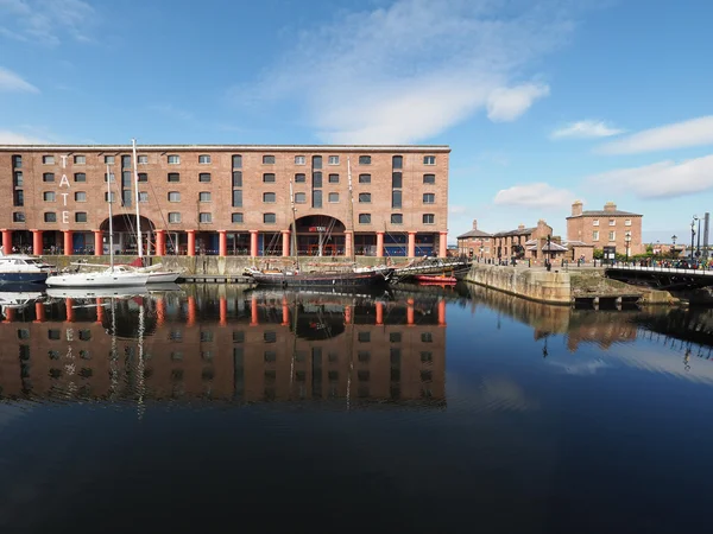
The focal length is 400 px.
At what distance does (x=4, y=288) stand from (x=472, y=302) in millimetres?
50677

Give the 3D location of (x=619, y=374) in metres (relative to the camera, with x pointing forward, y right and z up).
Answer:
(16.00, 10.60, -4.33)

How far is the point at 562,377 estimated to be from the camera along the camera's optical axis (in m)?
15.5

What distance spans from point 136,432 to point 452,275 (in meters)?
49.2

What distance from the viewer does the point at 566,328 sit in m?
25.2

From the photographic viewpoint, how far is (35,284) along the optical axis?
47.8m

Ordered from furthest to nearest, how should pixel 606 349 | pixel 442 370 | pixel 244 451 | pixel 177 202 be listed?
pixel 177 202 → pixel 606 349 → pixel 442 370 → pixel 244 451

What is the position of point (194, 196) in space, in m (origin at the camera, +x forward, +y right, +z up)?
(56.97, -23.25, 10.13)

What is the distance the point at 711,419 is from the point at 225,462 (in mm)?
13899

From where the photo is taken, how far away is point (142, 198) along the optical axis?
57.3 metres

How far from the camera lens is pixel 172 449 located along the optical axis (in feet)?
31.9

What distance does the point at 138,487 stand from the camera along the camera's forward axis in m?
8.22

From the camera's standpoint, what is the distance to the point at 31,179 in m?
56.4

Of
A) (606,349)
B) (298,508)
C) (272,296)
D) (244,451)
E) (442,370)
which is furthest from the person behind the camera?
(272,296)

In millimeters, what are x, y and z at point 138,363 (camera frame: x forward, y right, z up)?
(16500, -9052, -4021)

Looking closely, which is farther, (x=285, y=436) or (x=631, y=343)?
(x=631, y=343)

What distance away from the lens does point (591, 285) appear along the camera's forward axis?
34.6m

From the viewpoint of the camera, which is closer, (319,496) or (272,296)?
(319,496)

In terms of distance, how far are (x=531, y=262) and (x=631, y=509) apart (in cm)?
4789

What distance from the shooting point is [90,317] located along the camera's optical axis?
27109mm

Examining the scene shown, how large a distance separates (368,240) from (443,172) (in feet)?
49.1

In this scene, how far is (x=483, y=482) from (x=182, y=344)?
1623 centimetres

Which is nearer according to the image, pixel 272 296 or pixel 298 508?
pixel 298 508
